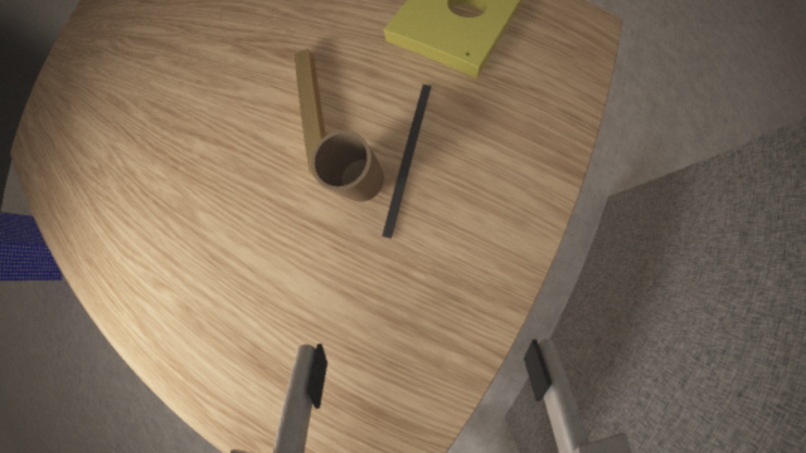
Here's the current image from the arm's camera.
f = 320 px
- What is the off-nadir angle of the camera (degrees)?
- approximately 8°
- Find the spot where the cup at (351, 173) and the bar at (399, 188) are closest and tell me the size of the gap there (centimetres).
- approximately 1.3 cm
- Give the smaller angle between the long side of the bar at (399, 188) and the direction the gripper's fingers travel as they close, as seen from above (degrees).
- approximately 75°
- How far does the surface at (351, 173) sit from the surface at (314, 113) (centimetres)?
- approximately 7.7 cm
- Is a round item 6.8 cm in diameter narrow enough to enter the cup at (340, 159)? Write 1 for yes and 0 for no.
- 0
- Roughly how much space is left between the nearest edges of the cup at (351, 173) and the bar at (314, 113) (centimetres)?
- approximately 0.9 cm
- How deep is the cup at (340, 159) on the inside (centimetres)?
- approximately 7.0 cm
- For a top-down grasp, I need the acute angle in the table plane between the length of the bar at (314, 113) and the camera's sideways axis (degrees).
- approximately 77°
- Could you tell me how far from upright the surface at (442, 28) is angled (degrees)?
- approximately 90°
